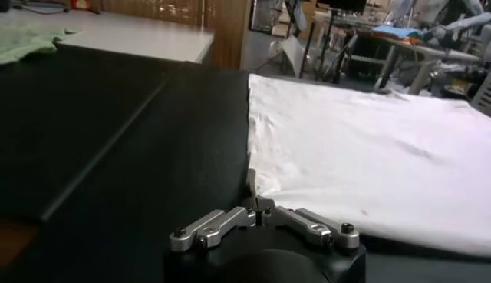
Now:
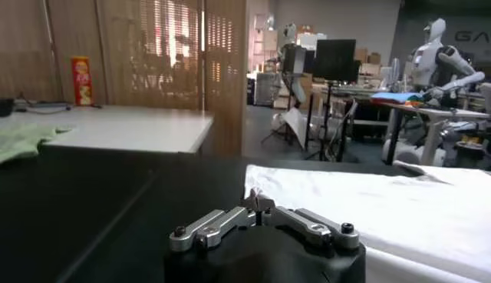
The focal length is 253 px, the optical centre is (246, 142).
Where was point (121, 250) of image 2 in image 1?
[154, 123]
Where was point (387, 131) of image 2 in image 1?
[382, 69]
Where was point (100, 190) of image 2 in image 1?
[124, 83]
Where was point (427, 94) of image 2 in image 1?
[429, 32]
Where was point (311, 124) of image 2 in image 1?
[308, 56]
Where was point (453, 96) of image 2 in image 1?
[454, 38]
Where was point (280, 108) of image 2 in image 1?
[278, 36]
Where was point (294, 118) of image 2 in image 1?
[292, 47]
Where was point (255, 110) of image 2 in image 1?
[253, 35]
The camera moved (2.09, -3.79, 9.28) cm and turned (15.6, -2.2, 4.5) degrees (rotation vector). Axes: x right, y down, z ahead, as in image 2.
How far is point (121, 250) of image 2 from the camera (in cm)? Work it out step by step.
Match in image 1: (154, 123)
Lens distortion: small
With the camera's turn undone = (154, 123) rotated by (-15.6, 2.2, -4.5) degrees = (165, 199)
Shift in y = 199 − 250 = -51 px
Pixels from centre = 199 − 142 = 57 px
Depth = (focal length × move down − pixels from centre × move ahead) ÷ shift = (253 × (-3.79) − 57 × 9.28) ÷ (-51) = (-958.87 − 528.96) ÷ (-51) = -1487.83 ÷ (-51) = 29.2 cm
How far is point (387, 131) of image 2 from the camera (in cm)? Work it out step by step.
Match in image 1: (382, 69)
Lens distortion: small
With the camera's turn undone = (382, 69) rotated by (-15.6, 2.2, -4.5) degrees = (385, 129)
Shift in x = 385 − 387 = -2 px, too small to triangulate
Estimated depth ≈ 378.8 cm
